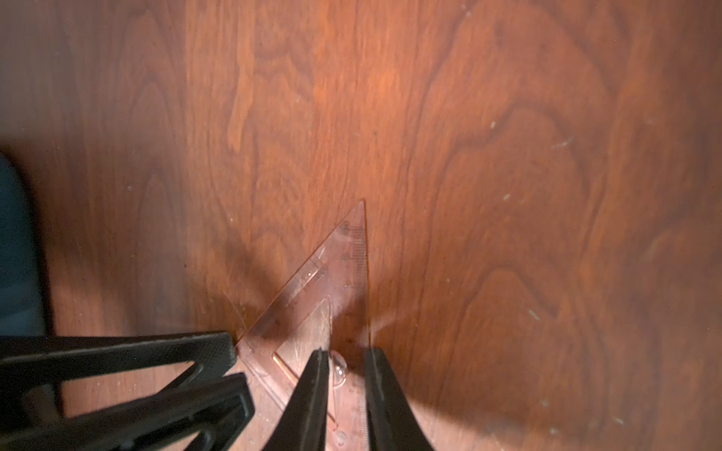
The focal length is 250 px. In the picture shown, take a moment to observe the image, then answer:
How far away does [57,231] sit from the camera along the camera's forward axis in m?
0.141

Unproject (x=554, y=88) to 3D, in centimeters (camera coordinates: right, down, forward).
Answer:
(5.6, -3.4, 6.9)

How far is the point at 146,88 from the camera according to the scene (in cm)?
11.0

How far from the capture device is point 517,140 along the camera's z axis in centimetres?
7.3

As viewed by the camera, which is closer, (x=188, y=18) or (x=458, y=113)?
(x=458, y=113)

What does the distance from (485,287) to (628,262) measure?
0.036m

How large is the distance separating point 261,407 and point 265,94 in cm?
12.5

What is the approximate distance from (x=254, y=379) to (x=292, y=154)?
0.095 meters

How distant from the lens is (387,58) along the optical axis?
8.0 centimetres

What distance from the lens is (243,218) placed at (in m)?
0.105

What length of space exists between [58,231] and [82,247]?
0.79 inches

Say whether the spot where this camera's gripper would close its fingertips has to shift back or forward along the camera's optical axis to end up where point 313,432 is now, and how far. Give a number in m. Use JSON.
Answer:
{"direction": "back", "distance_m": 0.033}

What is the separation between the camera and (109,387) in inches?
5.79

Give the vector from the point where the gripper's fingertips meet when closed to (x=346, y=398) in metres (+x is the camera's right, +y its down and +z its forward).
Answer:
(-0.003, 0.015, 0.007)

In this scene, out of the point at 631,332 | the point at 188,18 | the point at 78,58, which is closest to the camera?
the point at 631,332

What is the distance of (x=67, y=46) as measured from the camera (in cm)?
12.1

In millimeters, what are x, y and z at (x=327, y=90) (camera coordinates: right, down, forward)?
(-8, -42, 87)

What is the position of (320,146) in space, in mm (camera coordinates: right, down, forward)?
(-11, -25, 91)

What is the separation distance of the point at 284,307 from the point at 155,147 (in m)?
0.088

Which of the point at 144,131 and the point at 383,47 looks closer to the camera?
the point at 383,47

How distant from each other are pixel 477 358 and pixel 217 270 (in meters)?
0.107

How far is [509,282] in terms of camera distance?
0.079m

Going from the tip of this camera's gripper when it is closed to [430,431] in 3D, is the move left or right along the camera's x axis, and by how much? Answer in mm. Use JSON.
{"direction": "right", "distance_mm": 28}

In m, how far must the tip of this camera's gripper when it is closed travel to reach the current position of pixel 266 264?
0.050

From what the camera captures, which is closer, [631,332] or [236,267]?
[631,332]

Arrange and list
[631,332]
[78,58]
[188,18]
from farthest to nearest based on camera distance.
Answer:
1. [78,58]
2. [188,18]
3. [631,332]

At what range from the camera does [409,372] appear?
0.092 metres
